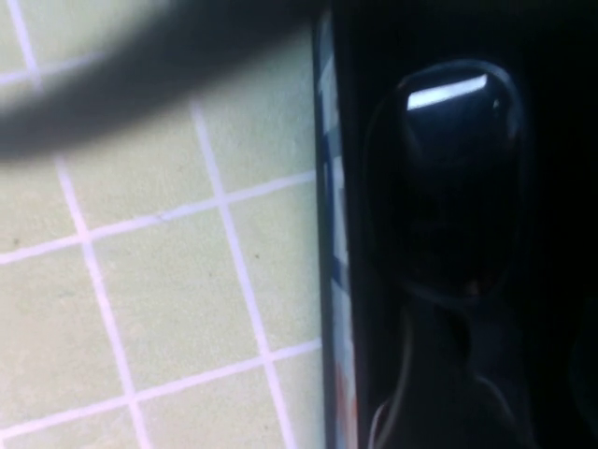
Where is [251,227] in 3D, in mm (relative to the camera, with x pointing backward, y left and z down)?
(-164, 13, -3)

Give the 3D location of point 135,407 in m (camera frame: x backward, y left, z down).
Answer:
(-0.165, 0.047, 0.049)

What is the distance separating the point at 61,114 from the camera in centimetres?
16.0

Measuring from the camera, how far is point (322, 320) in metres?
0.17

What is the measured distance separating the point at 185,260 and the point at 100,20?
0.237 feet

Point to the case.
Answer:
[330,233]

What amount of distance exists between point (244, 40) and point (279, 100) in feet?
0.06

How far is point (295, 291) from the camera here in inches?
6.53

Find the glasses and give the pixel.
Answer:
(448,158)

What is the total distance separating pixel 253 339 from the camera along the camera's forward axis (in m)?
0.17

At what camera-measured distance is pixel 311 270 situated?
0.544ft

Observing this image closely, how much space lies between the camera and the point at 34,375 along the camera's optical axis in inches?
6.40

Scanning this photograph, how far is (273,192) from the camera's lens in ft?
0.54

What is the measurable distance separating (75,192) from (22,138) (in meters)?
0.02

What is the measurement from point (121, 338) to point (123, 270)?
1.9 centimetres

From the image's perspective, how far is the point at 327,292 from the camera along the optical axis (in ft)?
0.54
